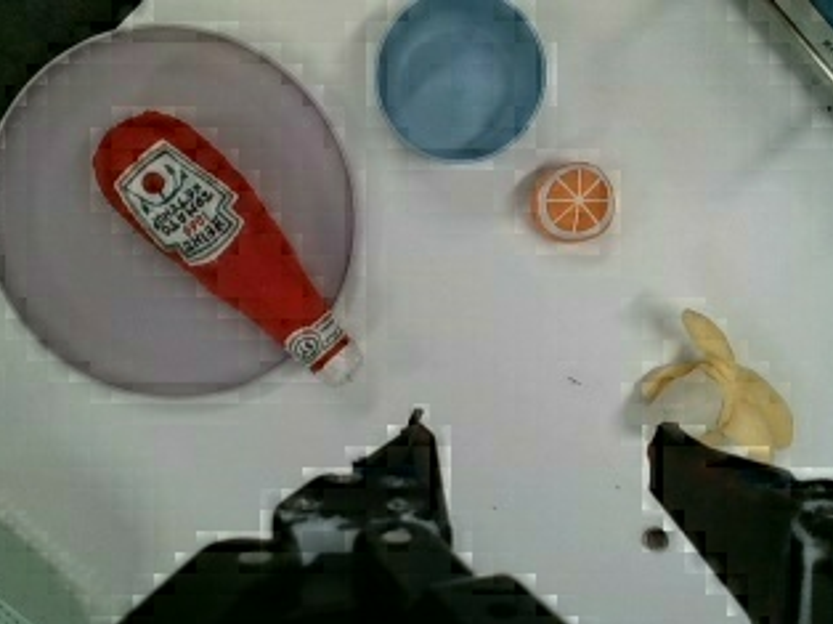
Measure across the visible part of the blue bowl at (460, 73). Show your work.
Real span ≈ 10.8 cm
Edges: (378, 80), (545, 80)
Span in pixels = 545 - 378 = 167 px
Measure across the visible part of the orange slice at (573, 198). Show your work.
Real span ≈ 5.2 cm
Edges: (573, 163), (573, 240)
Span in pixels = 240 - 163 = 77 px
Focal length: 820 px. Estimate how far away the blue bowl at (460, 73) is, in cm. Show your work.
Distance = focal length × real span / span in pixels = 820 × 10.8 / 167 = 53.0 cm
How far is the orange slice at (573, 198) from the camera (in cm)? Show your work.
Distance = focal length × real span / span in pixels = 820 × 5.2 / 77 = 55.4 cm
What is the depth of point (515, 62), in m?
0.539
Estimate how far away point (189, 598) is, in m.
0.096
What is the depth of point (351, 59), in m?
0.560
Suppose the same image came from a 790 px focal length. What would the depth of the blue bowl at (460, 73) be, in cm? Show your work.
Distance = focal length × real span / span in pixels = 790 × 10.8 / 167 = 51.1 cm
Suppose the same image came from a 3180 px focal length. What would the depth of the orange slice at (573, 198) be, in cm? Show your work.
Distance = focal length × real span / span in pixels = 3180 × 5.2 / 77 = 214.8 cm
